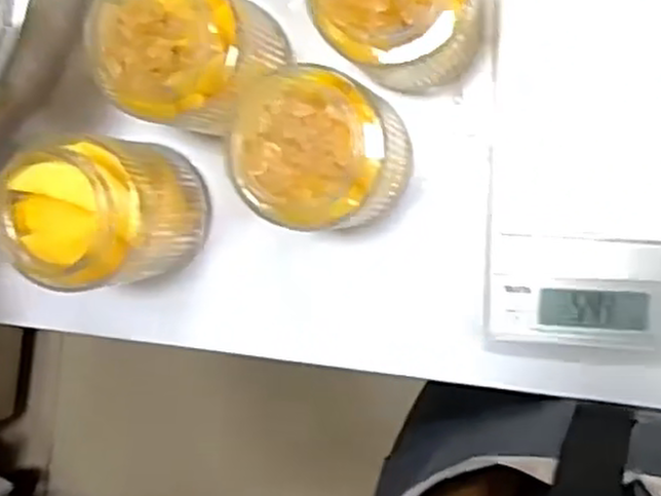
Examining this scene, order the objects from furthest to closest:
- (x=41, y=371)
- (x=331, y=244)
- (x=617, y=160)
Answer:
(x=41, y=371)
(x=331, y=244)
(x=617, y=160)

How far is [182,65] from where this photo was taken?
1.349 ft

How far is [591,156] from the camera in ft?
1.504

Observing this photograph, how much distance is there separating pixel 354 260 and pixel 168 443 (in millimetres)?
1190

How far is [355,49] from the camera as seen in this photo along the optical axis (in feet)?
1.312

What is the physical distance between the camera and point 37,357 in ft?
4.999

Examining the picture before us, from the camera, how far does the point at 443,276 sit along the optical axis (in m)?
0.482

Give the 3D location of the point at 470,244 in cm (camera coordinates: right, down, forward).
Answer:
(8.7, -0.2, 47.2)

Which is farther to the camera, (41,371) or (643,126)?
(41,371)

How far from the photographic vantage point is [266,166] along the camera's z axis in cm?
40.7

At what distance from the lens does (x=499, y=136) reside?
0.459m

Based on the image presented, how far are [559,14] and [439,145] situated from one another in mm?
106

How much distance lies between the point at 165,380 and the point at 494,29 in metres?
1.274

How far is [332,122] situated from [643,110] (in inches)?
7.80

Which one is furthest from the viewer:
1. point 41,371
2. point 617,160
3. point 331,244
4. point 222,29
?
point 41,371

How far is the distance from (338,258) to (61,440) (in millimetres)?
1216

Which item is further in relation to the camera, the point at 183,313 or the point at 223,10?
the point at 183,313

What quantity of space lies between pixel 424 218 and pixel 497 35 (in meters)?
0.122

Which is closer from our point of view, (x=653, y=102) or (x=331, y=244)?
(x=653, y=102)

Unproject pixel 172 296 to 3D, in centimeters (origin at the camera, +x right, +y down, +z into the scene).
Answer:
(-10.1, 3.1, 52.3)

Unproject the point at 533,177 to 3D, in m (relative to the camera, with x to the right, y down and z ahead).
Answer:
(0.125, -0.044, 0.463)

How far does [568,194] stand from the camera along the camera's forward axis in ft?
1.520

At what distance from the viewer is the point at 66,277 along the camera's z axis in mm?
443
